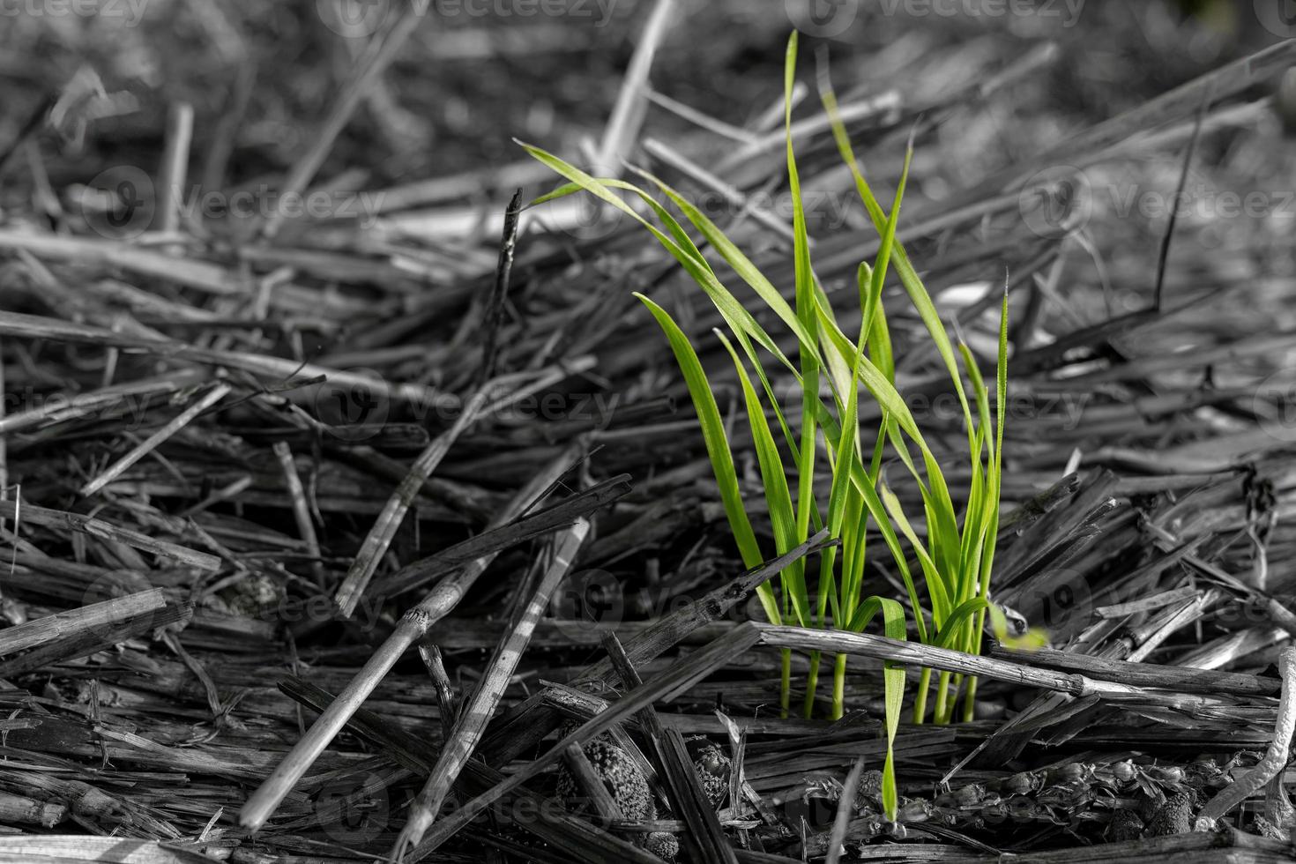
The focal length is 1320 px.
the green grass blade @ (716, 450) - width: 0.006m
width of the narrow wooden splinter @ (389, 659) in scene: 0.005m
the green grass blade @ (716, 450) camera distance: 0.340m
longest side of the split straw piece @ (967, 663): 0.118m
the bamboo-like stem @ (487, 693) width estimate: 0.006m
